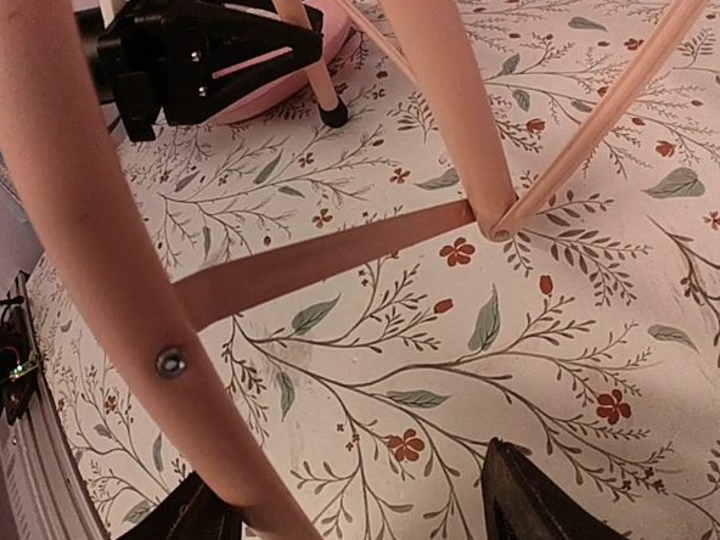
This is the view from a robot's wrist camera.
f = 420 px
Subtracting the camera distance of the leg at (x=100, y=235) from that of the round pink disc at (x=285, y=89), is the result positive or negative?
Positive.
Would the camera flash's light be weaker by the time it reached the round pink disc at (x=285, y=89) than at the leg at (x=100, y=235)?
Yes.
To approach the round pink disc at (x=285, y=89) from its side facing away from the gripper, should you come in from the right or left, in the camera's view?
Left.
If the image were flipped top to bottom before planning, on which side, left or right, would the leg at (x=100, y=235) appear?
Left.
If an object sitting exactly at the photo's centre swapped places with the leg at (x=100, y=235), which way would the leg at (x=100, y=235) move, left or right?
Right.
